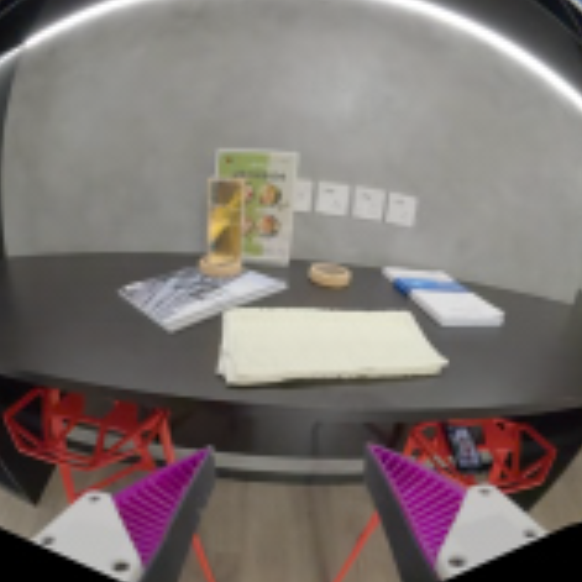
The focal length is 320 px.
How far is the booklet at pixel (x=198, y=294) from where the picture was taken?
Answer: approx. 63.7 centimetres
Which one's nearer, the surface at (x=220, y=550) or the dark table at pixel (x=90, y=328)?
Answer: the dark table at pixel (x=90, y=328)
Looking at this photo, is the surface at (x=190, y=216) farther from the camera than the surface at (x=213, y=324)? Write 1 for yes and 0 for no.
Answer: 1
What's the distance from my viewpoint to the pale cream towel at pixel (x=328, y=346)?
Answer: approx. 48.5 centimetres
Give me the direct distance from the surface at (x=220, y=550) to the surface at (x=506, y=483).
Answer: approx. 104.7 centimetres
How much is the distance from the dark table at pixel (x=90, y=328) to the booklet at pixel (x=198, y=294)?
Answer: approx. 22.7 centimetres
How far does the pale cream towel at pixel (x=328, y=346) sit from the surface at (x=276, y=324)?
Answer: approx. 9.9 centimetres
hey which is further back, the surface at (x=506, y=483) or the surface at (x=105, y=506)
Answer: the surface at (x=506, y=483)
